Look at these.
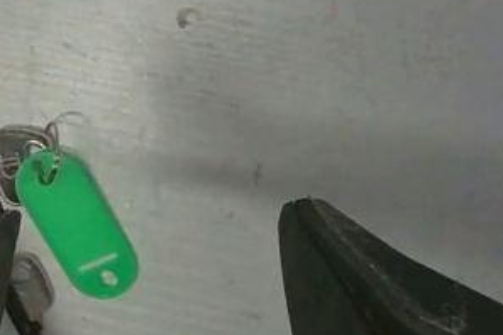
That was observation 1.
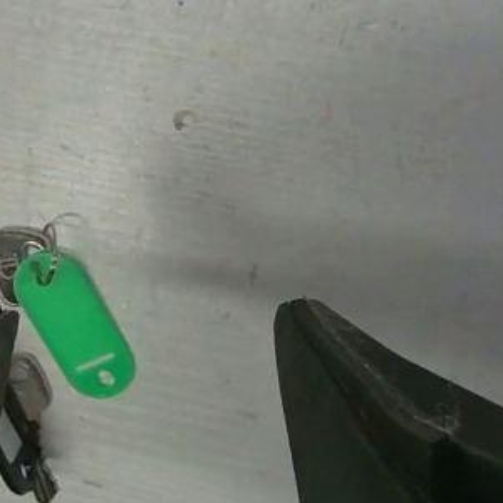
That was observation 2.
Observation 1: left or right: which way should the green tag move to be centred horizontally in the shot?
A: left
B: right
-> B
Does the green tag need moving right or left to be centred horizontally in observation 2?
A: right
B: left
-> A
